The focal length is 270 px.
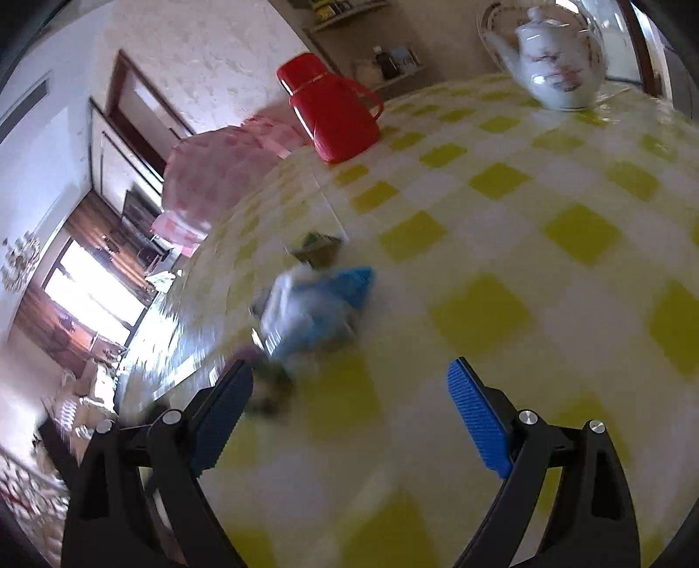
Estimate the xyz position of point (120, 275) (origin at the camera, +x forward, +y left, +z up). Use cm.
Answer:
(343.1, 406.8, 24.7)

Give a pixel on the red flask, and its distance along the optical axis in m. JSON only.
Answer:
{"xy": [334, 109], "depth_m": 0.409}

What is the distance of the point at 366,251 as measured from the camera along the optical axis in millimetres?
265

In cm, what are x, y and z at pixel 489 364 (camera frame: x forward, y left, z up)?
(13.9, -8.1, -4.4)

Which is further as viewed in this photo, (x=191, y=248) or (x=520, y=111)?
(x=191, y=248)

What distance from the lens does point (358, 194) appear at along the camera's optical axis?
355 mm

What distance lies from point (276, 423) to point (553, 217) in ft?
0.918

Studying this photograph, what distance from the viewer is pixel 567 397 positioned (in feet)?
0.328

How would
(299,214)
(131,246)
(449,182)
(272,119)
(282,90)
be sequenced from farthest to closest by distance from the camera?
(131,246) > (272,119) > (282,90) > (299,214) > (449,182)

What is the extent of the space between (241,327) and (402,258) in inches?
8.03

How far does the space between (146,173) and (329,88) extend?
258.6 cm

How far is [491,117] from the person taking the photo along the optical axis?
0.315 m

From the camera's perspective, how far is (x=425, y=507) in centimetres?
10.5

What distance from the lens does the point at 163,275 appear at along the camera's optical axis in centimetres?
276.4

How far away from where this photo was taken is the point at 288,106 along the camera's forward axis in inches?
39.03

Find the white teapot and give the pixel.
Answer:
[559,57]

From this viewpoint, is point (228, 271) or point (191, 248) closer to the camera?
point (228, 271)

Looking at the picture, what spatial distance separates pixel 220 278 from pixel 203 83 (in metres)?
1.286

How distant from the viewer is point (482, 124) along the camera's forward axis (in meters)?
0.314
